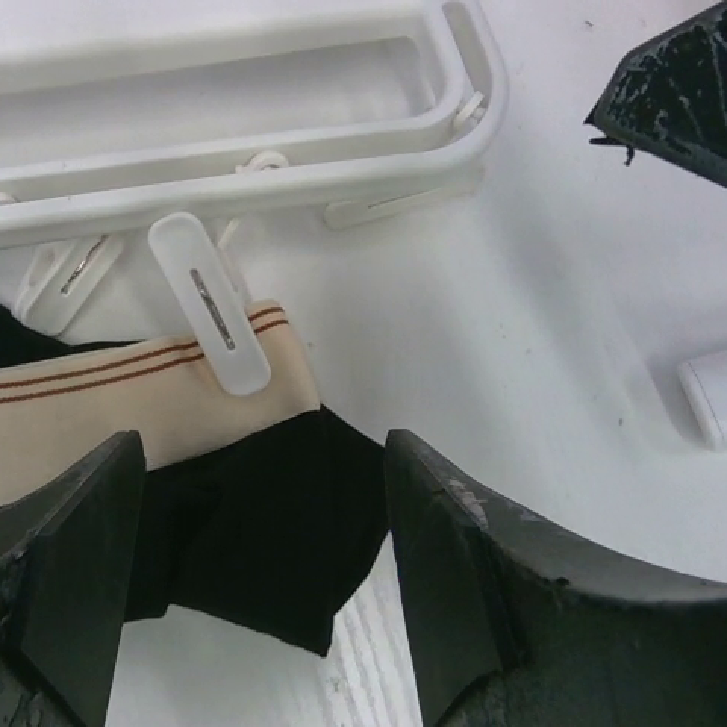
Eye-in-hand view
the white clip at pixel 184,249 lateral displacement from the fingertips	Left by 2.0 cm
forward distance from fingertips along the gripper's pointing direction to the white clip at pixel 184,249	4.9 cm
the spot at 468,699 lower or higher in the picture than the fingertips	Lower
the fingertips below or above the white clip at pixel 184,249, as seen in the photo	Below
